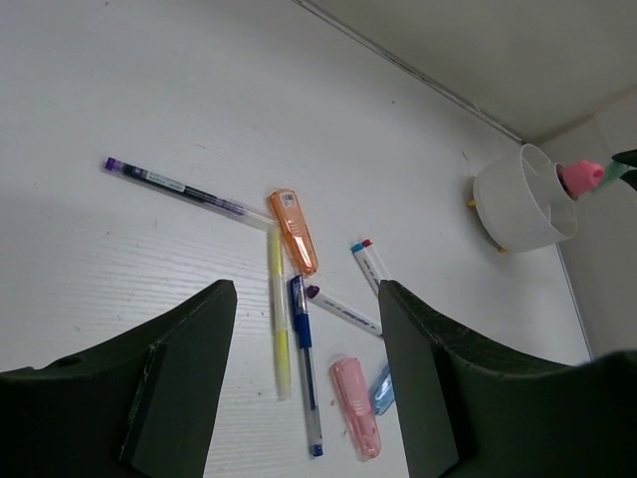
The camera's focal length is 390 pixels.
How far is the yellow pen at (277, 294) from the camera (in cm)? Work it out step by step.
Real size ≈ 14.8 cm
Edge pixels: (273, 227), (285, 398)
Size in pixels = √((285 - 273)² + (398 - 227)²) = 171 px
Depth = focal length × real size / size in pixels = 390 × 14.8 / 171 = 33.8 cm
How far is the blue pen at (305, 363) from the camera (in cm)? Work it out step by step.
Real size ≈ 14.7 cm
Edge pixels: (296, 276), (316, 456)
Size in pixels = √((316 - 296)² + (456 - 276)²) = 181 px
Depth = focal length × real size / size in pixels = 390 × 14.7 / 181 = 31.7 cm
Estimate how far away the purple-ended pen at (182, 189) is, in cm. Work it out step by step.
Real size ≈ 14.4 cm
Edge pixels: (106, 160), (273, 225)
Size in pixels = √((273 - 106)² + (225 - 160)²) = 179 px
Depth = focal length × real size / size in pixels = 390 × 14.4 / 179 = 31.4 cm
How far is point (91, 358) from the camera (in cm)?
7.5
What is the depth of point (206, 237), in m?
0.318
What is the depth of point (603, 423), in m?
0.037
